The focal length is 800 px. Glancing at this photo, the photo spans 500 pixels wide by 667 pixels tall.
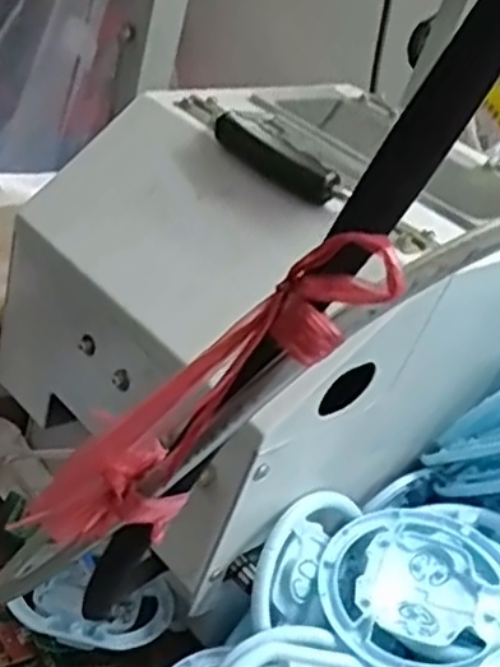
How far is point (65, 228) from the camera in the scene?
47.2 centimetres

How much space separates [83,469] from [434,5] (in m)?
0.726

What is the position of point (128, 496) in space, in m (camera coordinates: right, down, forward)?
(-0.039, 0.053, 0.252)

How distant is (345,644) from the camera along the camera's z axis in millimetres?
406

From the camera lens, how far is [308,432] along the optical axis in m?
0.399

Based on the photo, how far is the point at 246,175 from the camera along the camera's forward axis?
0.442m

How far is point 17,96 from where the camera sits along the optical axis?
70.2 cm

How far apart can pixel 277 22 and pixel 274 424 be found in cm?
46.1

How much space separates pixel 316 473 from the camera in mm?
447

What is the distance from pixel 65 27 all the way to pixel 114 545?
496 mm

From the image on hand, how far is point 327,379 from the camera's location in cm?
37.6

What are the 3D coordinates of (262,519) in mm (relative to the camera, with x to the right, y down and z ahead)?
(7, 100, 423)

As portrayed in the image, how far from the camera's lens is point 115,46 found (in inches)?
25.99

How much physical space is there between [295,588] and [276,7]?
49.2cm

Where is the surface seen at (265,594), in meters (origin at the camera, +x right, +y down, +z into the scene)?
(0.009, 0.139, 0.413)

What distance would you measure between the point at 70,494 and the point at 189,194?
9.19 inches

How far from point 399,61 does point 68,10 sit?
1.179ft

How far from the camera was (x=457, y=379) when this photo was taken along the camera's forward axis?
0.504 m
